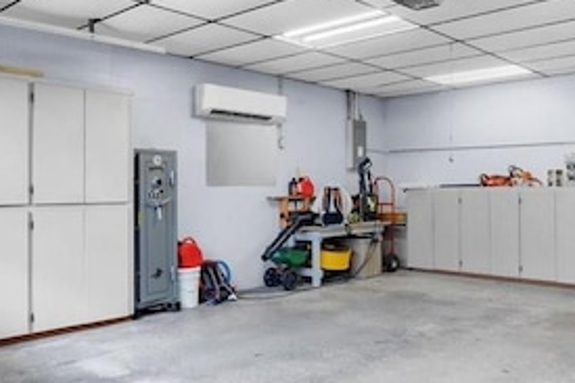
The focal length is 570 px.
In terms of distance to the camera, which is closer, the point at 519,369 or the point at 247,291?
the point at 519,369

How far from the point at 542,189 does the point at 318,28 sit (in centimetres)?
379

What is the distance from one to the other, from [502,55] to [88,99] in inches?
173

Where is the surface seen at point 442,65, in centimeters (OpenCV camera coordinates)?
(195, -156, 690)

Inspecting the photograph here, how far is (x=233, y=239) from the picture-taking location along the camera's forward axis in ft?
23.4

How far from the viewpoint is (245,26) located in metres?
5.36

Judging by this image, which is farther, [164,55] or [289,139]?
[289,139]

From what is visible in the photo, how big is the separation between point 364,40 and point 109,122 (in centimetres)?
263

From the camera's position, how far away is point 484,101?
26.9 feet

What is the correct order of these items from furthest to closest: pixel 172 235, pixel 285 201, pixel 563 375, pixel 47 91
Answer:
pixel 285 201
pixel 172 235
pixel 47 91
pixel 563 375

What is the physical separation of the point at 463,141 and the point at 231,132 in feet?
11.8

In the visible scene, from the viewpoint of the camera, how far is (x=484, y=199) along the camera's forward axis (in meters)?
7.76

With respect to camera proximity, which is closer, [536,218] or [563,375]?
[563,375]

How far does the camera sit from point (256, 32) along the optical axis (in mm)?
5576

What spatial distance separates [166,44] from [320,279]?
3.46m

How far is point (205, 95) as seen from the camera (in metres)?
6.55

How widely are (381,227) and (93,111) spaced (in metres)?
4.36

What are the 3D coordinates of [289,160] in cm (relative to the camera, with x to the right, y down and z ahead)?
(7, -44, 785)

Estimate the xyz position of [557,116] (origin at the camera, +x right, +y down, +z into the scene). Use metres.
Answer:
(3.68, -1.02, 7.40)

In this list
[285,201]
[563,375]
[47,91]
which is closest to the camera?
[563,375]

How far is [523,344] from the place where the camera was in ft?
14.8

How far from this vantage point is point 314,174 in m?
8.20

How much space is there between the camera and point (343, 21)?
205 inches
